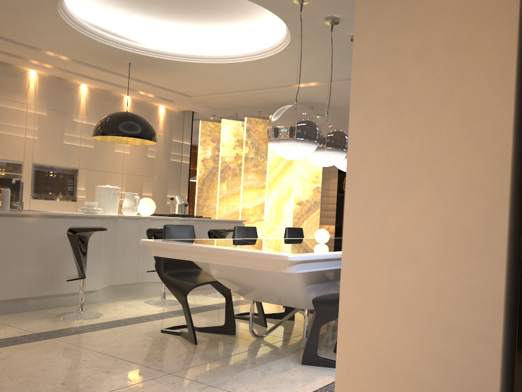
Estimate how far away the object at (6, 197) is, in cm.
484.5
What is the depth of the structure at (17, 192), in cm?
498.8
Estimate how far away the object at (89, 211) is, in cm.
568.0
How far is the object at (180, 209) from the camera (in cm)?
702.9
